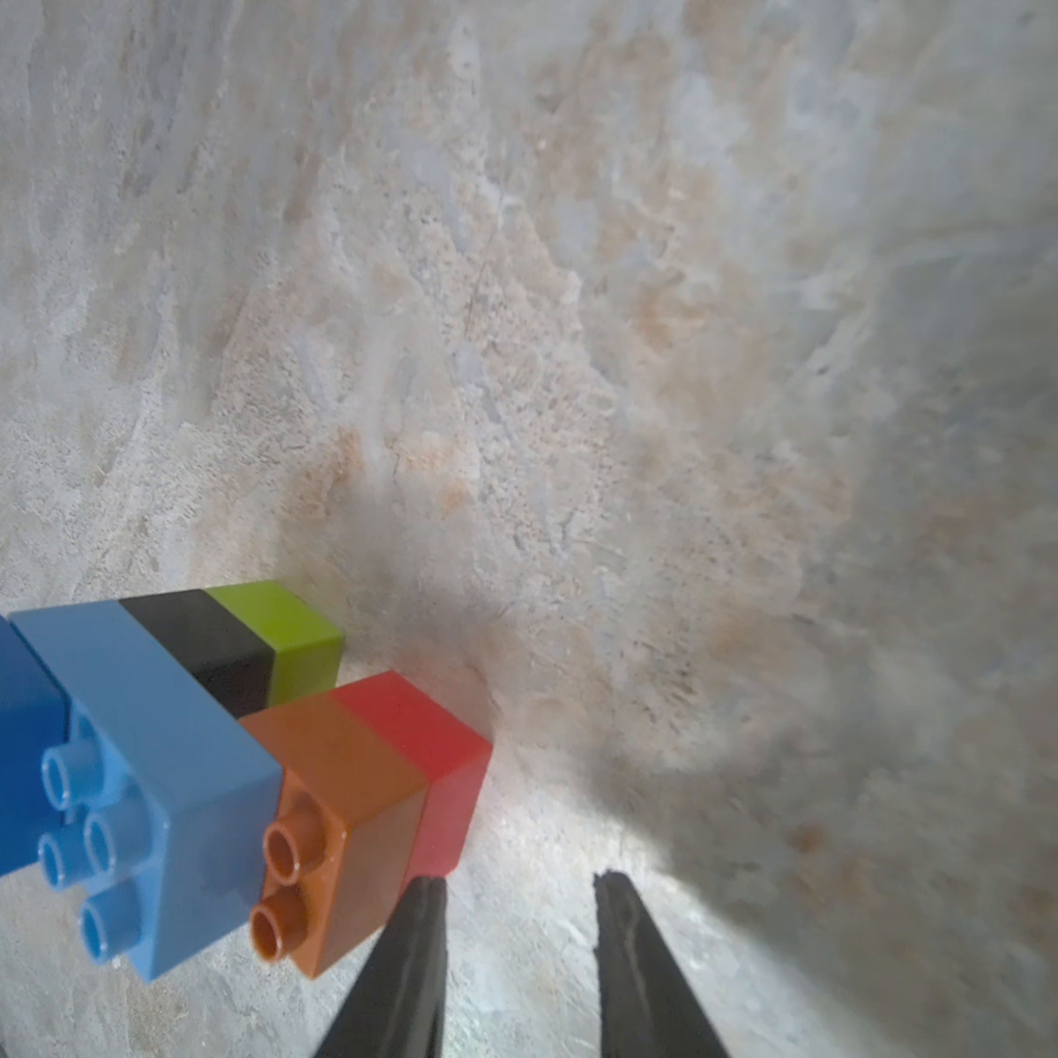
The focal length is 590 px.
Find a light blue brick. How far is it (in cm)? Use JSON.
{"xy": [162, 780], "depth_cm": 9.1}
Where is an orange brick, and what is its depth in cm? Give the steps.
Pixel: (350, 806)
Edges: (265, 838), (416, 831)
Size in pixels = sqrt((416 - 265)**2 + (838 - 831)**2) = 151 px
Physical size ~ 2.5 cm
Distance = focal length * physical size / size in pixels = 590 * 2.5 / 151 = 9.8 cm
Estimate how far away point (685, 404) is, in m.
0.097
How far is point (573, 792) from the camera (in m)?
0.115
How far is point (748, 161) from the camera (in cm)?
8.9
